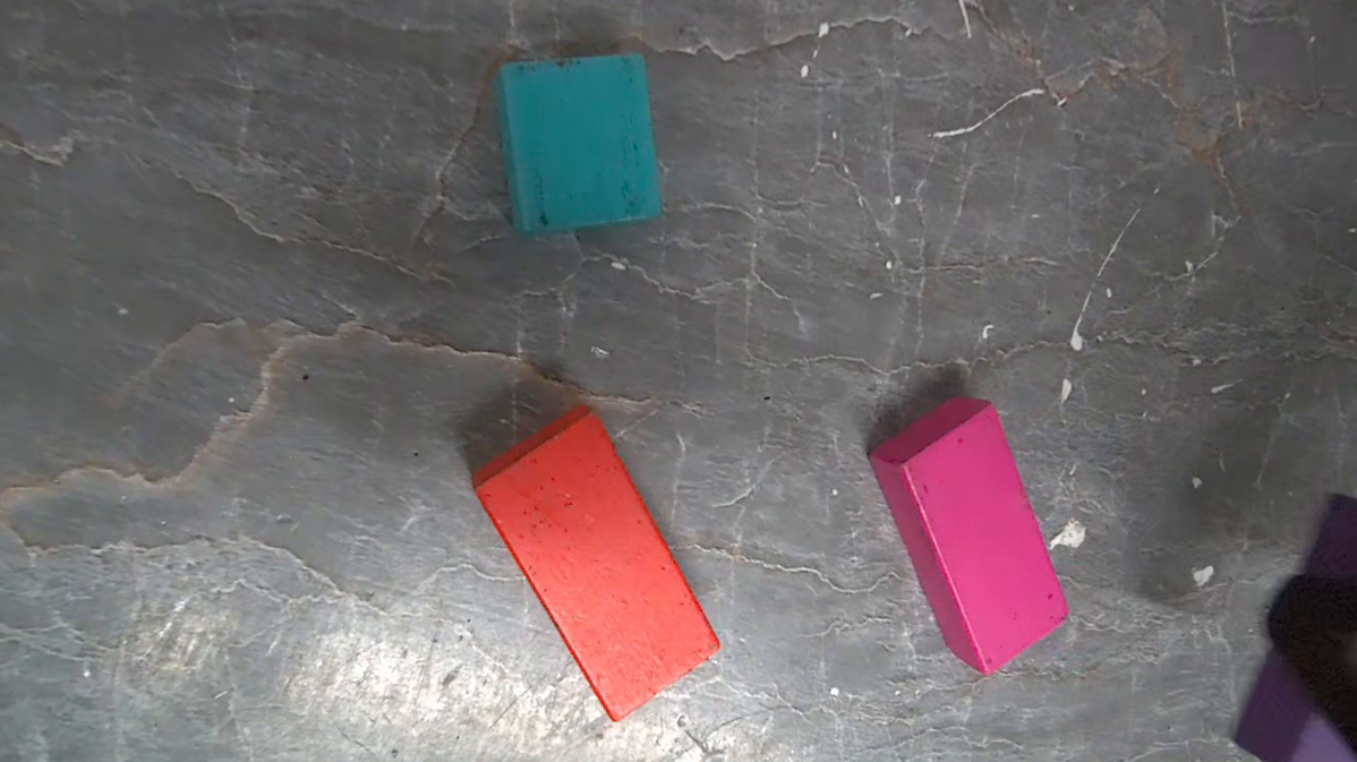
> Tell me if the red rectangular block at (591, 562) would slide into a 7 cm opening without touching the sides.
yep
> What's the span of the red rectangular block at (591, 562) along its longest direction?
6.1 cm
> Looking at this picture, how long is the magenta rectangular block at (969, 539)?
6.3 cm
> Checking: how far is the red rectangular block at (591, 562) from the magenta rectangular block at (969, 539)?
9.4 cm
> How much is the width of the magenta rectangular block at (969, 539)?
3.2 cm
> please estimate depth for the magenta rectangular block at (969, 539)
18.7 cm
